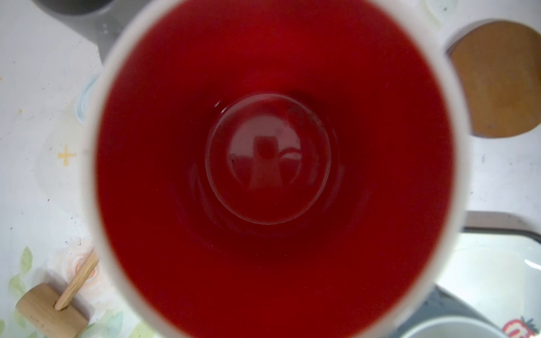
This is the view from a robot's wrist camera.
is the spot at (x=72, y=281) further away than 9.1 centimeters from cam
Yes.

How far into the scene is the spot at (x=69, y=117), counting from the camera?
23.6 centimeters.

Tell me: the spot at (x=483, y=284) or the spot at (x=108, y=75), which is nearer the camera?
The spot at (x=108, y=75).

How far does the camera sit from the spot at (x=422, y=312)?
11.0 centimeters.

Is it the case that the spot at (x=74, y=19) is closer to the camera than the spot at (x=76, y=165)?
Yes.

